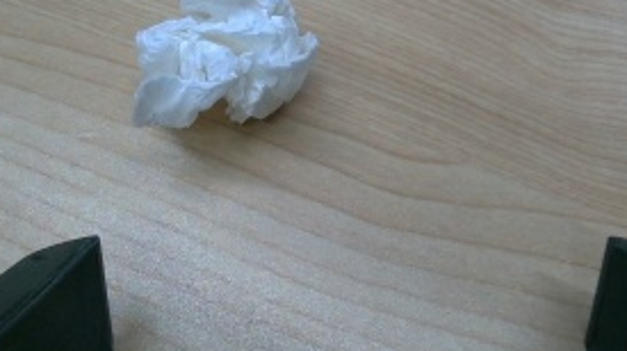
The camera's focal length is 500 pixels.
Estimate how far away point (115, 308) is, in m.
0.101
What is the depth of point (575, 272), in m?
0.103
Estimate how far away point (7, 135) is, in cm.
12.0
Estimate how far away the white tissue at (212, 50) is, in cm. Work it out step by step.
Actual span: about 3.6 cm
Endpoints: (140, 48), (313, 54)
Span in pixels = sqrt((313 - 140)^2 + (54 - 48)^2) = 173 px
Distance = focal length * actual span / span in pixels = 500 * 3.6 / 173 = 10.4 cm
